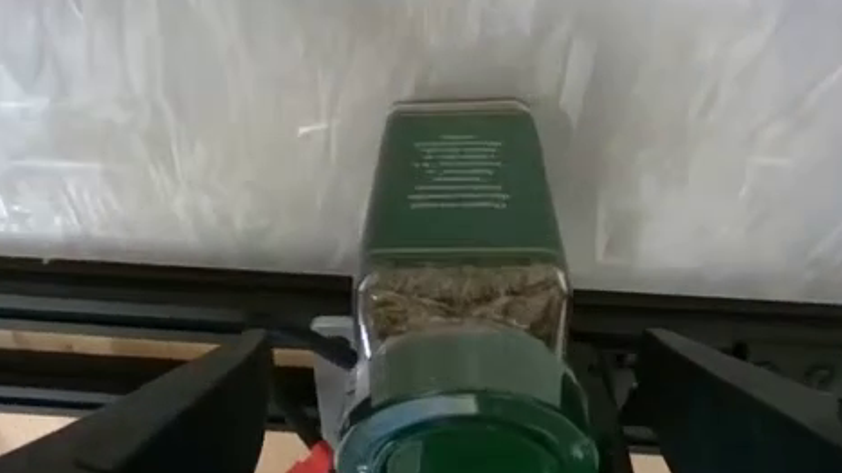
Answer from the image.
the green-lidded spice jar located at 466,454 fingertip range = 18 millimetres
